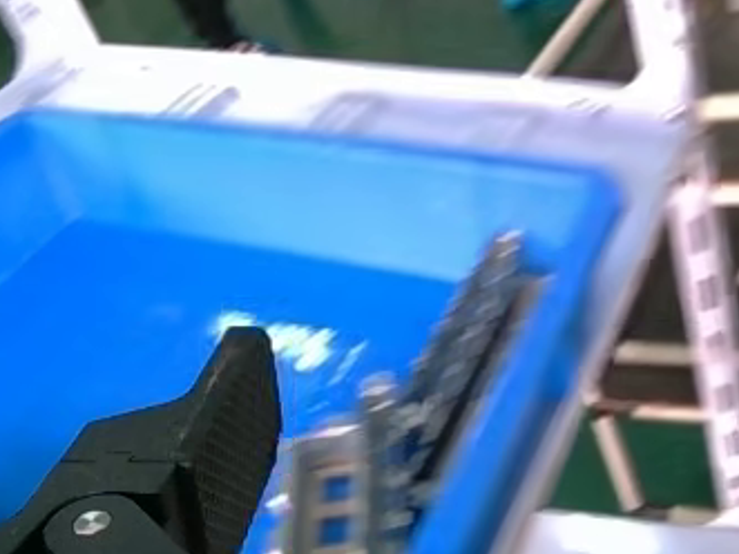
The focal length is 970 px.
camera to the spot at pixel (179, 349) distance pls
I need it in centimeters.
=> 51.0
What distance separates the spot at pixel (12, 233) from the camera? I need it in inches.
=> 23.4
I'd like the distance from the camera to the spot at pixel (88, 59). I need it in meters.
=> 0.784
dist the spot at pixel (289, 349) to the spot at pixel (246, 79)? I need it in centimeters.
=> 30.7
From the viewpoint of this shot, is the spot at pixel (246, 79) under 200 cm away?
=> Yes
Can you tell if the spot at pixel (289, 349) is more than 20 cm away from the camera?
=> Yes
